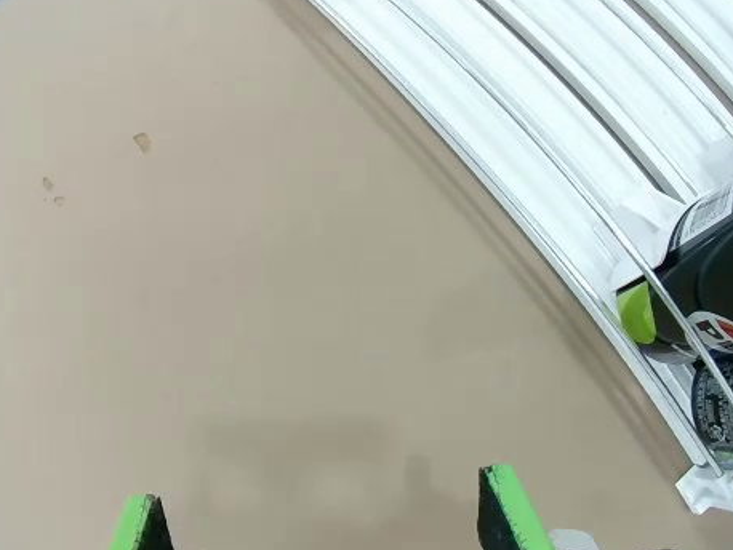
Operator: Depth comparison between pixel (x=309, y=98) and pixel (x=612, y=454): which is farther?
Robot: pixel (x=309, y=98)
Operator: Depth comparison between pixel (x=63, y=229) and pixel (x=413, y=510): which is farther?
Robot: pixel (x=63, y=229)
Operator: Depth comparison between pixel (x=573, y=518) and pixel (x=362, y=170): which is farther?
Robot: pixel (x=362, y=170)
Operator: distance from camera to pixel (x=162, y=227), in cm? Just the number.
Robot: 27
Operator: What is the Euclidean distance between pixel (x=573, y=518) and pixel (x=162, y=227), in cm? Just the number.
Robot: 24
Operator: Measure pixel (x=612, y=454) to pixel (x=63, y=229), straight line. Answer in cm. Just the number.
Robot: 29
